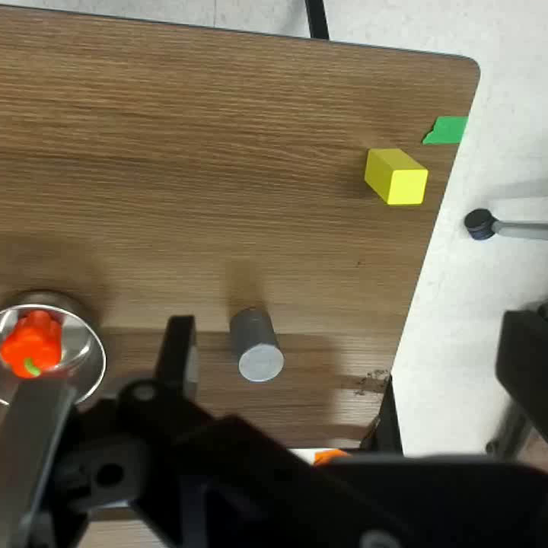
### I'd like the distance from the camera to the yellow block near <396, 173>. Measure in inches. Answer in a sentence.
Measured from the camera, the yellow block near <396, 173> is 18.1 inches away.

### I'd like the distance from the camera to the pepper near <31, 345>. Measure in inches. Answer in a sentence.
Measured from the camera, the pepper near <31, 345> is 19.1 inches away.

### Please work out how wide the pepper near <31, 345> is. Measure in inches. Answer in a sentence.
A grasp on the pepper near <31, 345> requires a jaw opening of about 2.2 inches.

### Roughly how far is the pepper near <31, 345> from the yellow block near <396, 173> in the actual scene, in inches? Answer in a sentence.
As the crow flies, the pepper near <31, 345> to the yellow block near <396, 173> is 13.5 inches.

